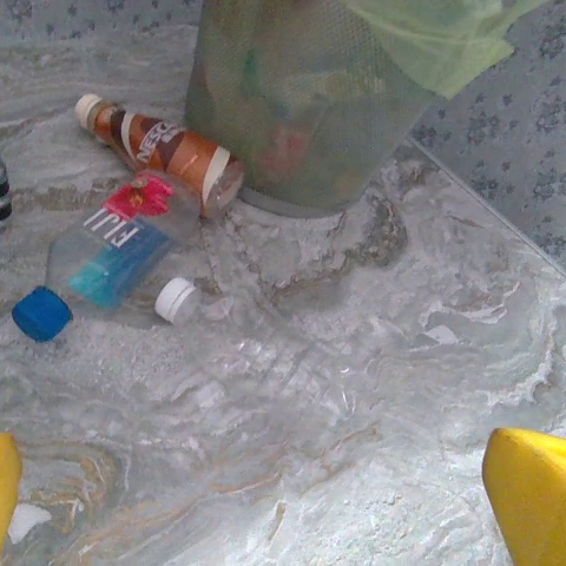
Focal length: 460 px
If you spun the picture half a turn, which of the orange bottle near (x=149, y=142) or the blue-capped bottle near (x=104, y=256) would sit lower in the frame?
the orange bottle
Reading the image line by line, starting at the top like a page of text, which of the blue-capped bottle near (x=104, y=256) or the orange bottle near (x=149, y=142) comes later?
the blue-capped bottle
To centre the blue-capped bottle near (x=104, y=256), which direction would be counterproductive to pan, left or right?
right
